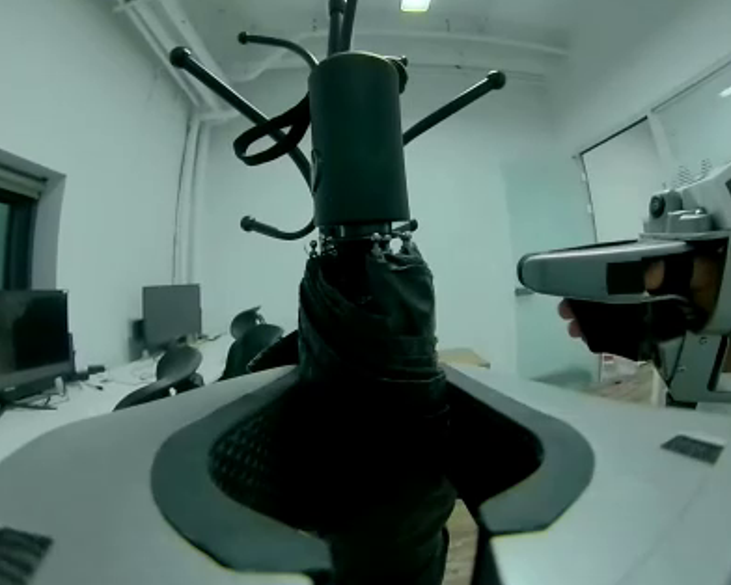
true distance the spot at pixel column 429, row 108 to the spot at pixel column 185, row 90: 231 centimetres
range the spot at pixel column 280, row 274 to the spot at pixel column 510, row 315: 221 centimetres
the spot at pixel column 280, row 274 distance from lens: 246 centimetres
